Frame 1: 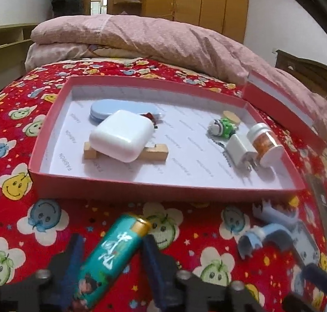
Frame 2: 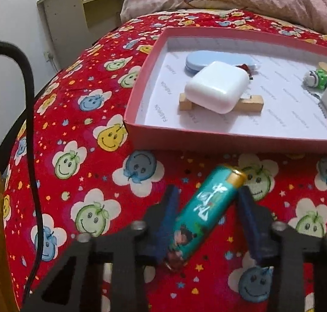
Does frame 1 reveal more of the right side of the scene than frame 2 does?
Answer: yes
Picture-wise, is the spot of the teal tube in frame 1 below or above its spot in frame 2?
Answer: below
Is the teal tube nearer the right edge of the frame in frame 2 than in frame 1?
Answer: yes
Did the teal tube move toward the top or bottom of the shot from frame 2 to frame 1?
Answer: bottom
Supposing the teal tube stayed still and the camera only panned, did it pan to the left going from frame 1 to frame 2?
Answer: yes
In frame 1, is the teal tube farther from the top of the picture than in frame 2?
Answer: yes
